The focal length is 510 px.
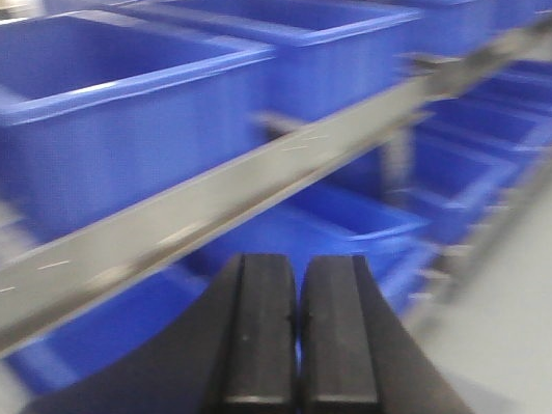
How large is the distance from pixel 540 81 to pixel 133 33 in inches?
84.98

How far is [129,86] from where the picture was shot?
589mm

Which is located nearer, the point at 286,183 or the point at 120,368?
the point at 120,368

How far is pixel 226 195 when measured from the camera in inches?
27.84

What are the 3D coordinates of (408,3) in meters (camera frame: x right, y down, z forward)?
(0.297, -0.457, 1.122)

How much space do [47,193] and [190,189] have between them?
173mm

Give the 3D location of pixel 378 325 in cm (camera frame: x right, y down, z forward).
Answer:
(1.8, 2.1, 9.4)

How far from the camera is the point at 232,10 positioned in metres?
1.159

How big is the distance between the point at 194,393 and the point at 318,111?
33.57 inches

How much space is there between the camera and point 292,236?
111.3 cm

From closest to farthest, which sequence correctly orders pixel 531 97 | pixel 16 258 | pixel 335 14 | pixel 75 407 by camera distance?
pixel 75 407 → pixel 16 258 → pixel 335 14 → pixel 531 97

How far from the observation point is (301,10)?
3.583 ft

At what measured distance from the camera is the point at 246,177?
724 mm

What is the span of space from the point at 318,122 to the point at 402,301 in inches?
20.68

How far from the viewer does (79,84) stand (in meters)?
0.988

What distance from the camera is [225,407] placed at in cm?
8.0

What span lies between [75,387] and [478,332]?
1.709 metres

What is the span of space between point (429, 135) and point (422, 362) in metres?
1.712

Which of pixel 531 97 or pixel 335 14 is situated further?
pixel 531 97

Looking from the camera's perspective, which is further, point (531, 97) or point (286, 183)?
point (531, 97)

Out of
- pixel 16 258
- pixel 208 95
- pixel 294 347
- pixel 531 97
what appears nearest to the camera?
pixel 294 347

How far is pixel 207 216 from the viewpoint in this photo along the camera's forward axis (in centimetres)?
69.7

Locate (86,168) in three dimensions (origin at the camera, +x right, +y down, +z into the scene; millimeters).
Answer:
(-206, -42, 559)
